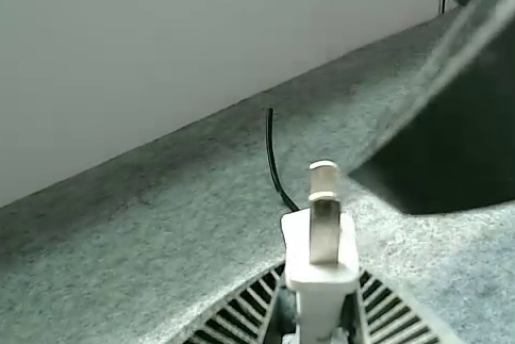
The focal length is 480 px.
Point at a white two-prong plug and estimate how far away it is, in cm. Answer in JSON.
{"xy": [322, 245], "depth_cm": 11.0}
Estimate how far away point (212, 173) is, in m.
0.414
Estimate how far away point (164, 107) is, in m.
0.479
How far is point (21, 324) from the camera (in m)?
0.299
